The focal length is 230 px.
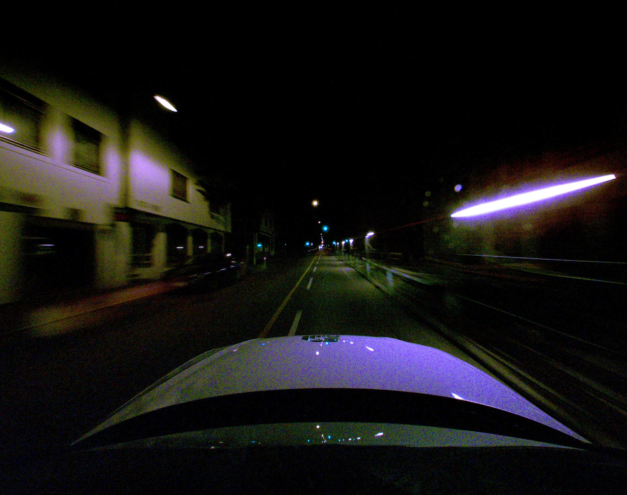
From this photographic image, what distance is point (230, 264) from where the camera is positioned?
10.8 metres

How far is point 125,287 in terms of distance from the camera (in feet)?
30.1

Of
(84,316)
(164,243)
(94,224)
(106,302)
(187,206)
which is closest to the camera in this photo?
(84,316)

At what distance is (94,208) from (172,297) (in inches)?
179

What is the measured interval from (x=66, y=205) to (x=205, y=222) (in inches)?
312

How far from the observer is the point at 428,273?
8662mm

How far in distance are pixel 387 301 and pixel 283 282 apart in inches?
204

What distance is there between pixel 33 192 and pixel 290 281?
8.59 meters

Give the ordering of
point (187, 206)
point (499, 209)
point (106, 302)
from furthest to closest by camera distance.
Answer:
point (499, 209) > point (187, 206) > point (106, 302)

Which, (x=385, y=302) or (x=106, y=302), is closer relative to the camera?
(x=385, y=302)

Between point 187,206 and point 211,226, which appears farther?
point 211,226

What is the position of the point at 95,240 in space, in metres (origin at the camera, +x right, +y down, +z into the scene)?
(-8.07, -0.20, 8.50)

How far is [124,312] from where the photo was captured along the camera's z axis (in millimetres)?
5994

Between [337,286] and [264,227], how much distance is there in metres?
25.4

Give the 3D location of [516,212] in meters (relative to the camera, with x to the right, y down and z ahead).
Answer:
(12.37, -2.07, 14.64)

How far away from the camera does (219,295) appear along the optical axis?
318 inches

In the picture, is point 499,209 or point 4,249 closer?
point 4,249

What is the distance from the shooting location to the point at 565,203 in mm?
11642

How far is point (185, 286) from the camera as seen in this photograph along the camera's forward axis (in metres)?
8.35

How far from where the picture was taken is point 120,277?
950 cm

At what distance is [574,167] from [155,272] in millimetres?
21071

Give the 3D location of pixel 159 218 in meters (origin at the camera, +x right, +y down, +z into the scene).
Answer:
(-8.06, -1.41, 11.94)

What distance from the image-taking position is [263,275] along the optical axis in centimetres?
1329
